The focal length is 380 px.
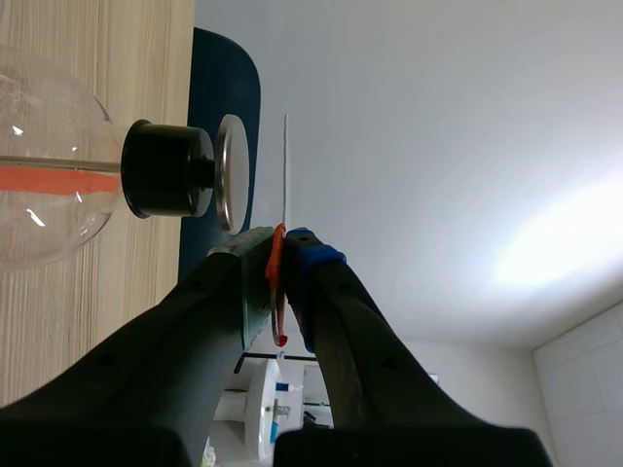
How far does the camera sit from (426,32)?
891mm

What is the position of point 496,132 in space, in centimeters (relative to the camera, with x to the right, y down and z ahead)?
(51.9, -28.5, 109.4)

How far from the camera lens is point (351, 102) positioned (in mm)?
1051

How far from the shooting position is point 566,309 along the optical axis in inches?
75.82

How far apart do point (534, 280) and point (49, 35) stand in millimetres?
1906

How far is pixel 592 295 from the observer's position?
178.0 cm

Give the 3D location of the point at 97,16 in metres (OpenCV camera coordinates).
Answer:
(-0.176, -0.172, 0.300)

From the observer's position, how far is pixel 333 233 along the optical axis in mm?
1540

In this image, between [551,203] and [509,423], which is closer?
[551,203]

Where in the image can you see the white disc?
(287, 165)

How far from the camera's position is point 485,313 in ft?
6.683

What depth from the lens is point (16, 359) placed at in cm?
24.3

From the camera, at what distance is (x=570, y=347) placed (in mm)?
2087

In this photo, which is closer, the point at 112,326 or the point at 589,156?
the point at 112,326

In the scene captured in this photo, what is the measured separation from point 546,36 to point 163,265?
0.971 m

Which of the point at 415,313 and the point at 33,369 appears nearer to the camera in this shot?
the point at 33,369

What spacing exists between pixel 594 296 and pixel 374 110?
4.955 ft

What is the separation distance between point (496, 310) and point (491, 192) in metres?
0.967
